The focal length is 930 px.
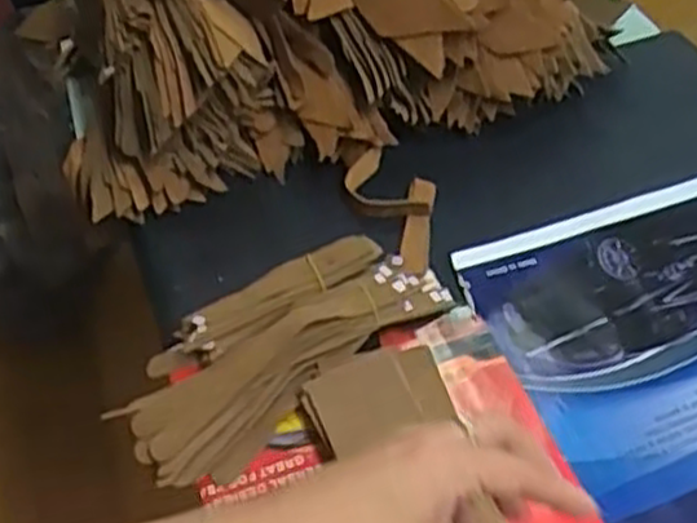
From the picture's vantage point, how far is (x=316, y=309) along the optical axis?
58.0cm

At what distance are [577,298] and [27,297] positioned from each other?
1.094 meters

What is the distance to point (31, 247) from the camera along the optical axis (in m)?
1.461

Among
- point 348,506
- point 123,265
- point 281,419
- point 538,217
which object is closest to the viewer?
point 348,506

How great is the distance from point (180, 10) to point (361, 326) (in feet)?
0.896

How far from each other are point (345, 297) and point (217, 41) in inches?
8.61

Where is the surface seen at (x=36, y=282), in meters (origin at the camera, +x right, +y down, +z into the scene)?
(-0.488, 0.032, 1.480)

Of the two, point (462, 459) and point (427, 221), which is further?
point (427, 221)

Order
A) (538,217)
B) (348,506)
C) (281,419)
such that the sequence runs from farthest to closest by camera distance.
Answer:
(538,217) > (281,419) > (348,506)

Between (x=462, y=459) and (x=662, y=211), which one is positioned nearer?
(x=462, y=459)

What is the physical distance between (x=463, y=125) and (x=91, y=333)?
93.5 cm

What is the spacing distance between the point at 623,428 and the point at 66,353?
112.5cm

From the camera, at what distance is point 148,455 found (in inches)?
21.82

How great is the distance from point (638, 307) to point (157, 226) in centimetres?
35.4

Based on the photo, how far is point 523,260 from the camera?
640 mm

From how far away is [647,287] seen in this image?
0.614 m

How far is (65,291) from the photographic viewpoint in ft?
4.854

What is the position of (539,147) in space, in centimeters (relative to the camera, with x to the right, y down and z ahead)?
(15.0, -8.9, 71.7)

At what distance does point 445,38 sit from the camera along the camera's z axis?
2.168ft

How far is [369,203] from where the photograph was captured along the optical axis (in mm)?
687

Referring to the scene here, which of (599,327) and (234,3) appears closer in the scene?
(599,327)

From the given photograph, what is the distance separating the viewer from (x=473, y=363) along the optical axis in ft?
1.921

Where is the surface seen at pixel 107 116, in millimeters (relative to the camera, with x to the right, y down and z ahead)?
(-190, -115, 738)
